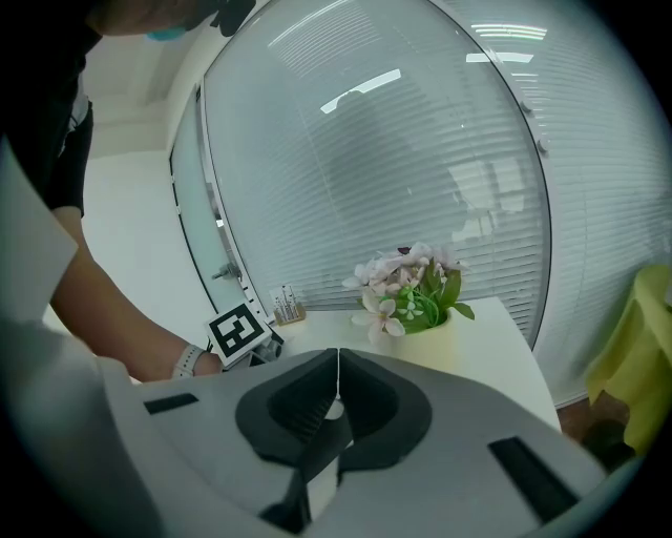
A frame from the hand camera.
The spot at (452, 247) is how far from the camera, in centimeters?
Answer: 32.8
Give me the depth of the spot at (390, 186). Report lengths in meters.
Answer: 0.350
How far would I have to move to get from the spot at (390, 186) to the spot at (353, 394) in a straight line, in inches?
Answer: 15.9
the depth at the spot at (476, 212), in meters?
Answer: 0.278
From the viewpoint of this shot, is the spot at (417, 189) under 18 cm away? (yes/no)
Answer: No.
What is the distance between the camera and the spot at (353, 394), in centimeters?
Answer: 8.2
